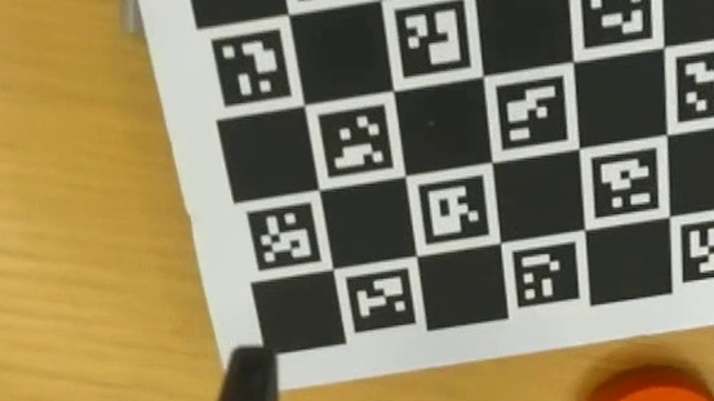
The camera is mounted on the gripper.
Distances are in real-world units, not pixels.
Q: What's the spatial distance between point x=577, y=19 and point x=412, y=237? No need to be exact. Don't use digits.
A: Six centimetres
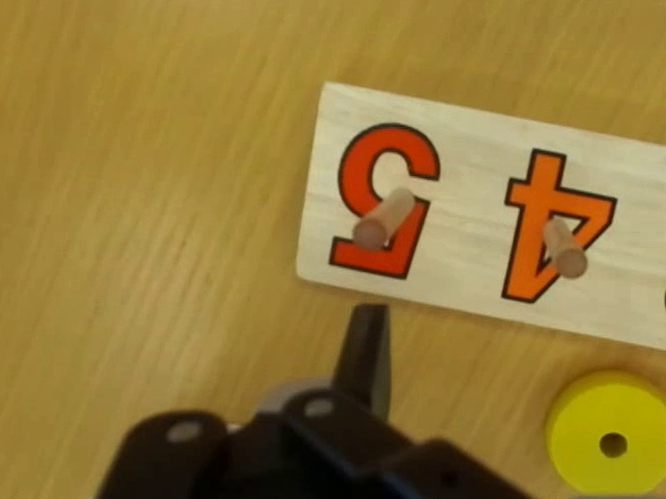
Q: What's the spatial distance between point x=378, y=80 and point x=222, y=430? No need to be exact. Don't use digits.
A: Twelve centimetres
